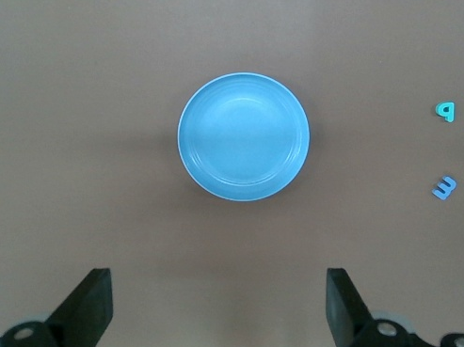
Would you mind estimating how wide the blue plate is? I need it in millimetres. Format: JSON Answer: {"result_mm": 196}
